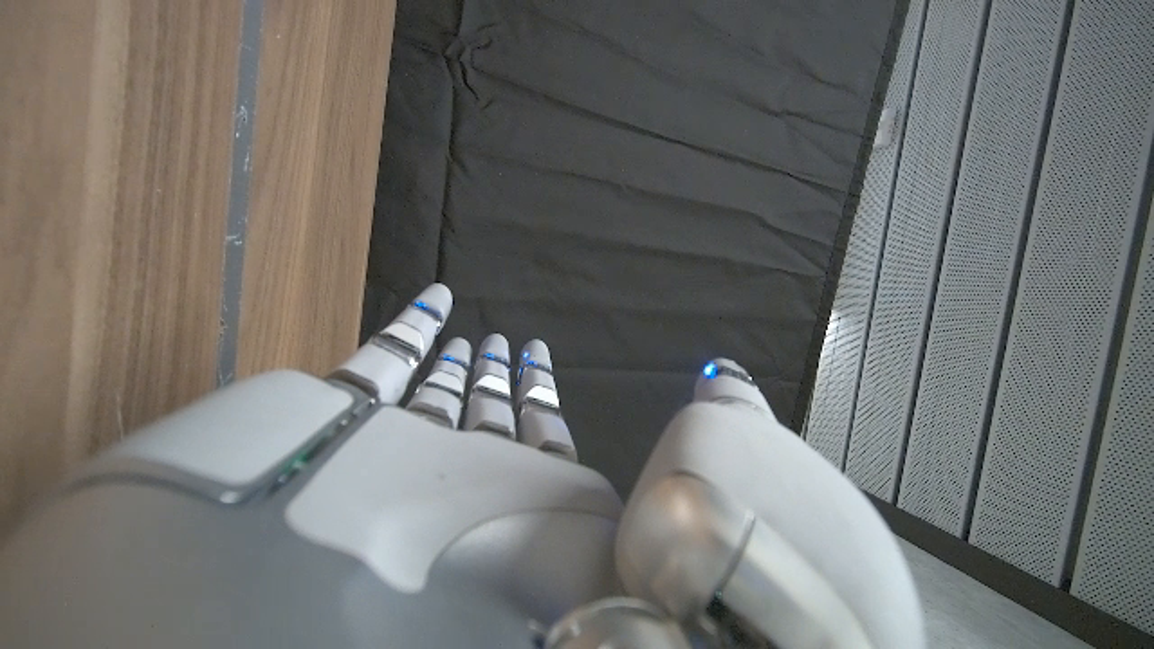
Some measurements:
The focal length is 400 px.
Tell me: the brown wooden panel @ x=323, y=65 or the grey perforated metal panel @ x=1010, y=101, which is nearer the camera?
The brown wooden panel
